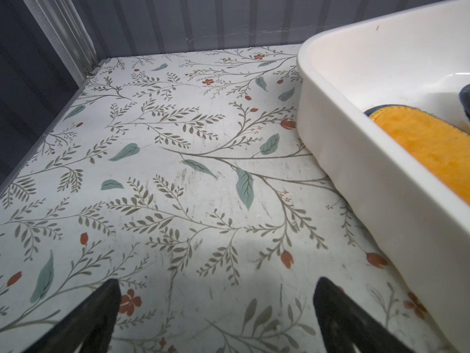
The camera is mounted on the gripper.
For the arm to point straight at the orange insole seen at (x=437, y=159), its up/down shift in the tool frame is 4 centimetres up.
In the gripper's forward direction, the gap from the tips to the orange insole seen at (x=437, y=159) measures 6 centimetres.
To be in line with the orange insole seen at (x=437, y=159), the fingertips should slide 14 centimetres right.
